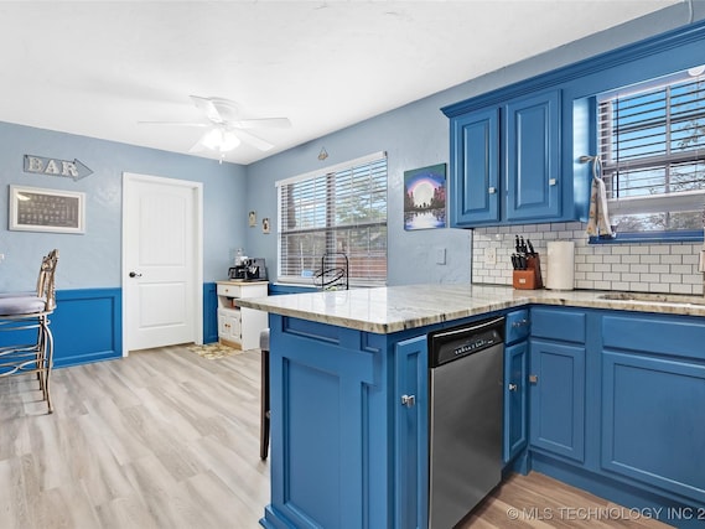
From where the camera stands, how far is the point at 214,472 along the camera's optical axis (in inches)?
77.8

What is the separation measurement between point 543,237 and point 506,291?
0.56m

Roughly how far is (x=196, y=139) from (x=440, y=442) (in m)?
4.03

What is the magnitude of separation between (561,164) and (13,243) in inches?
184

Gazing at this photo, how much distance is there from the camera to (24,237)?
372 centimetres

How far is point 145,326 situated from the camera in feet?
15.0

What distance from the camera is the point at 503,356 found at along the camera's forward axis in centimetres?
180

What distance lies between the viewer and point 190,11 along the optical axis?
6.75ft

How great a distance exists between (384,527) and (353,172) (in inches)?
127

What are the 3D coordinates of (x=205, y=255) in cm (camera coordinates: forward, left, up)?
(499, 191, 11)

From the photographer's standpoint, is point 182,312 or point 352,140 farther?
point 182,312

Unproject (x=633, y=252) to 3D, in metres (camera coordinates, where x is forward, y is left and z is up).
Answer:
(2.23, -1.55, 0.07)

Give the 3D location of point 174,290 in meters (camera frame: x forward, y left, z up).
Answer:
(4.80, 2.23, -0.32)

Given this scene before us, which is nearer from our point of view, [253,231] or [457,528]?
[457,528]

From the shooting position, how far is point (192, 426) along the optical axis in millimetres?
2511

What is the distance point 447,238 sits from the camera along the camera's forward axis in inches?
120

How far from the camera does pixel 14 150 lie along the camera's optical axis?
3.65 m

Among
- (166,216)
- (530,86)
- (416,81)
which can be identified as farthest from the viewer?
(166,216)

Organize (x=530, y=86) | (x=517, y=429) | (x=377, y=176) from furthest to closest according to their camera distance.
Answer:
1. (x=377, y=176)
2. (x=530, y=86)
3. (x=517, y=429)

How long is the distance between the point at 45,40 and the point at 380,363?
2752mm

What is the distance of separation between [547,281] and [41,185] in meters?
4.60

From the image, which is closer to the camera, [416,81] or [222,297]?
[416,81]

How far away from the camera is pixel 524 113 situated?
233 cm
